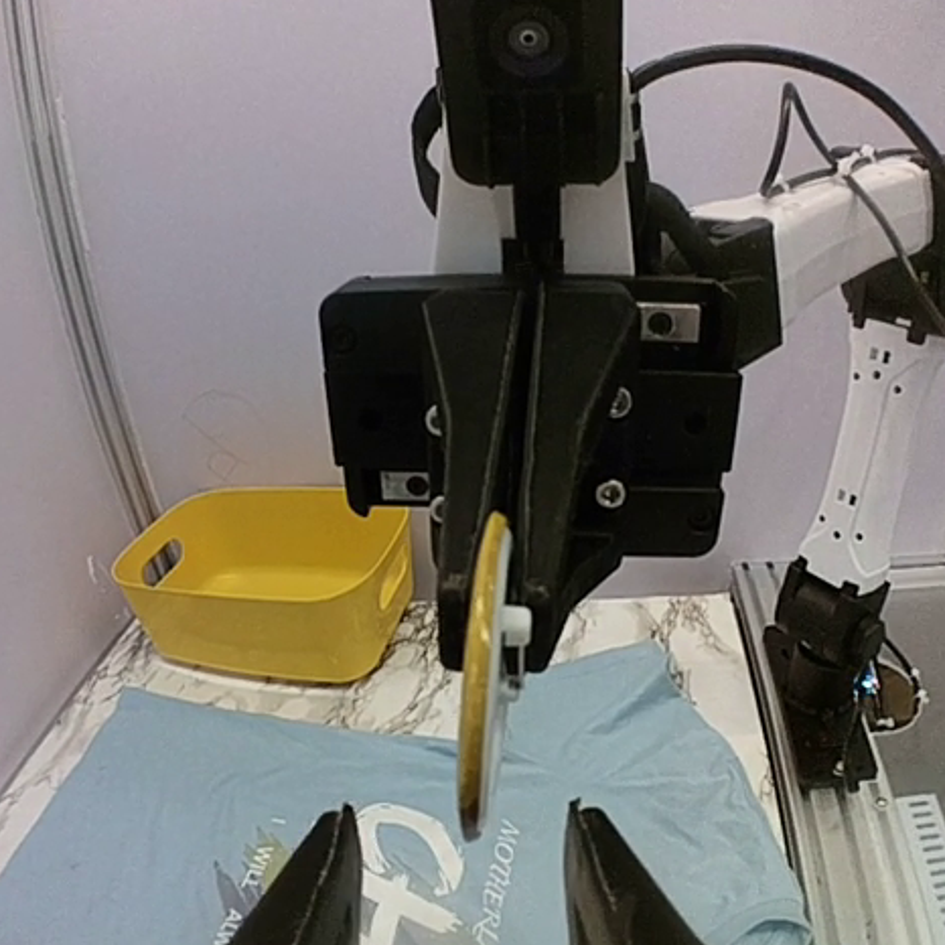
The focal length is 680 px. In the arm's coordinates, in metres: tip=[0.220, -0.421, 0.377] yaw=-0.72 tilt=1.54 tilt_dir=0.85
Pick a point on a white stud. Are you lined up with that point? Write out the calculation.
White stud: pixel (516, 625)
Spot straight below the gripper: (463, 842)
Offset right in the image ≈ 0.011 m
Offset up in the image ≈ 0.012 m
Image right, in the arm's axes = (cos(yaw), sin(yaw)) = (cos(-0.72), sin(-0.72)) = (0.752, -0.659)
Image up, in the arm's axes = (-sin(yaw), cos(yaw)) = (0.659, 0.752)
Move = offset right · image right + offset up · image up = 0.011 · (0.752, -0.659) + 0.012 · (0.659, 0.752) = (0.016, 0.002) m
Target = tip + move = (0.220, -0.421) + (0.016, 0.002) = (0.236, -0.419) m
Length of the move = √(0.016² + 0.002²) = 0.016 m
Lined up (within 0.02 m)? 0.016 < 0.02, so yes
